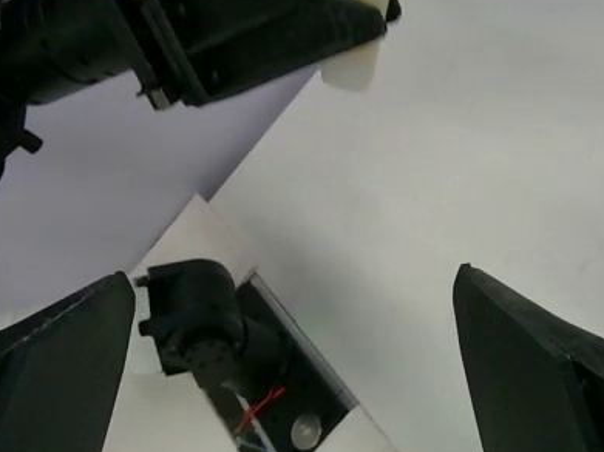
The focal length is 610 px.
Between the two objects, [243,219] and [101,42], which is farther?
[243,219]

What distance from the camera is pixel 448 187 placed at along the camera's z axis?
527mm

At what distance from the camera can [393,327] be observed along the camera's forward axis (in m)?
0.502

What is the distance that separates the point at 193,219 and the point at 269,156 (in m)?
0.124

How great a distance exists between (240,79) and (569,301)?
29.1 cm

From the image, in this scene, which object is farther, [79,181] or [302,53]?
[79,181]

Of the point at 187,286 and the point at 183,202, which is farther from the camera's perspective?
the point at 183,202

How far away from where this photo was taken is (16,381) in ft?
0.305

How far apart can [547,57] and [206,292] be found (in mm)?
351

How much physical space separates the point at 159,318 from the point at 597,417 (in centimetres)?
41.0

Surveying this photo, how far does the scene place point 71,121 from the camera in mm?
656

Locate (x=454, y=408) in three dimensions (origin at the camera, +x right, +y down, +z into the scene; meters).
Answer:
(0.110, 0.130, 0.439)

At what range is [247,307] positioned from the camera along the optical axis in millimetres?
603

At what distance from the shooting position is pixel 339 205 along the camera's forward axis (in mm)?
604

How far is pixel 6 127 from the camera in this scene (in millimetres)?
302

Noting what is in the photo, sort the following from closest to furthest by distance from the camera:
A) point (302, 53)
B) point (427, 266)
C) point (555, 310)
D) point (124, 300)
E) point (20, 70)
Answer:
1. point (124, 300)
2. point (302, 53)
3. point (20, 70)
4. point (555, 310)
5. point (427, 266)

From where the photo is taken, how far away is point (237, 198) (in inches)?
28.34

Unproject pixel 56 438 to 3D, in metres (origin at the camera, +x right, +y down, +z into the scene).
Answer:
(-0.042, 0.037, 0.107)

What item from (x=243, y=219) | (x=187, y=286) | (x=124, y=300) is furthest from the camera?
(x=243, y=219)

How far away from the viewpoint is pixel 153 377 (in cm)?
66.9

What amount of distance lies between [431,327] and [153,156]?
0.401 m

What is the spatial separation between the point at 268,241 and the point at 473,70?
26.9cm

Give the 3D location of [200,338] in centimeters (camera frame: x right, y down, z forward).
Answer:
(-7.6, 8.4, 46.0)
